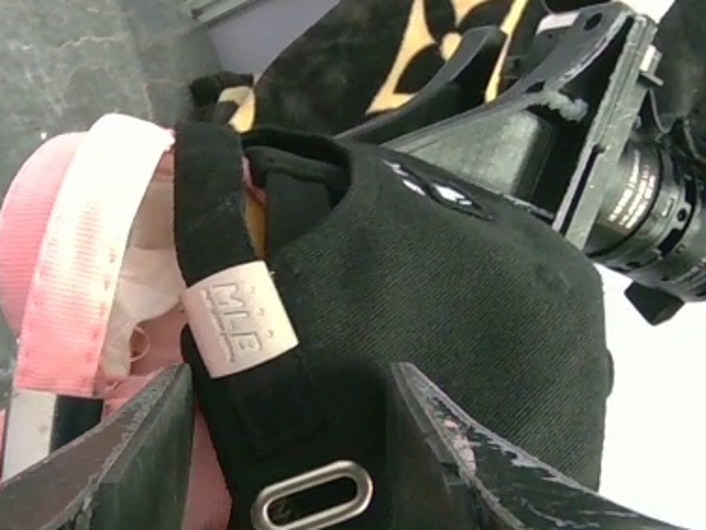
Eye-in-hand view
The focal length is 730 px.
From the viewpoint of this photo, the point at <88, 341> is 13.8 cm away.
From the viewpoint of this photo, the point at <682, 238> is 31.4 cm away.
From the viewpoint of this photo, the point at <328, 469> is 14.1 cm away.
From the viewpoint of this photo, the point at <257, 268> is 14.6 cm away.
From the viewpoint of this photo, the point at <661, 176> is 30.1 cm away.
From the viewpoint of this photo, the point at <55, 201> is 14.2 cm away.
Measured from the camera, the point at <77, 197> is 14.1 cm away.
The point at <77, 197> and the point at <328, 469> sit about 7.3 cm from each other.
